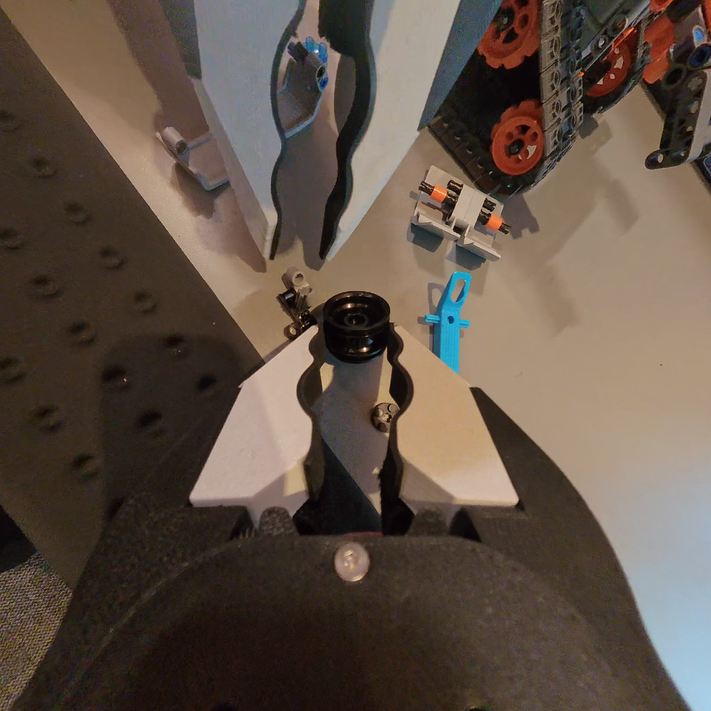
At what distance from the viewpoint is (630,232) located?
0.760ft

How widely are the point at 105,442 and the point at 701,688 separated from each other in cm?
36.6

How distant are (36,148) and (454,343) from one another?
0.202 meters

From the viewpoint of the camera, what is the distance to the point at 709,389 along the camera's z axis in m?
0.230

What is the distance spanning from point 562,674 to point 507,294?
0.188m

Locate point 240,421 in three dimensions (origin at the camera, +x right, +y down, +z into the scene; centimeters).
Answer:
(-3.1, 1.8, 8.0)

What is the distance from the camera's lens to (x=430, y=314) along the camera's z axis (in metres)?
0.176

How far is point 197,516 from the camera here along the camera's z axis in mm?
59

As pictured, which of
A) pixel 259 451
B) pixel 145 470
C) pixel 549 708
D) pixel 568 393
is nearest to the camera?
pixel 549 708

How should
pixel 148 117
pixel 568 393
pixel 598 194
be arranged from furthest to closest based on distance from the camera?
pixel 598 194 > pixel 568 393 > pixel 148 117

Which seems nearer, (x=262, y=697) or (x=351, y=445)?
(x=262, y=697)

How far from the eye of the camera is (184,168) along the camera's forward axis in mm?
140

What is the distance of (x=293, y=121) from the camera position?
0.550 ft

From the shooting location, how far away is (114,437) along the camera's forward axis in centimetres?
11.1

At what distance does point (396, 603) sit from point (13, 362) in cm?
14.6

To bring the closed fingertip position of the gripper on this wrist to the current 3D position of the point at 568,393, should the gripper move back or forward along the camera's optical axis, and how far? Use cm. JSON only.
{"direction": "forward", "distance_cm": 4.2}

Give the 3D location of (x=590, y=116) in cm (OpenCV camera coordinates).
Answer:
(18.6, -18.9, 23.7)

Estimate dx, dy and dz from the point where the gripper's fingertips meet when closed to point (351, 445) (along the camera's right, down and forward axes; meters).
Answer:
(-0.002, 0.061, 0.001)

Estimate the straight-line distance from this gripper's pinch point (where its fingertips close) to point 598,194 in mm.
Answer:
228

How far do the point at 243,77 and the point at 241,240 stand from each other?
7.8cm

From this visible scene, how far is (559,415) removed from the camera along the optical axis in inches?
7.49

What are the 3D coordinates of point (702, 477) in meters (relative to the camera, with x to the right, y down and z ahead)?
(0.250, 0.088, 0.215)

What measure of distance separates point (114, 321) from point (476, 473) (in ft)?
0.450

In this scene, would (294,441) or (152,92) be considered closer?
(294,441)

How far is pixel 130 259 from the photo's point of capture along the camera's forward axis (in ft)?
0.401

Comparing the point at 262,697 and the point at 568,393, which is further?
the point at 568,393

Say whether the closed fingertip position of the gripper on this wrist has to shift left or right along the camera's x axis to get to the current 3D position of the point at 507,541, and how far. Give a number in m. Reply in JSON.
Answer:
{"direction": "right", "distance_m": 0.028}
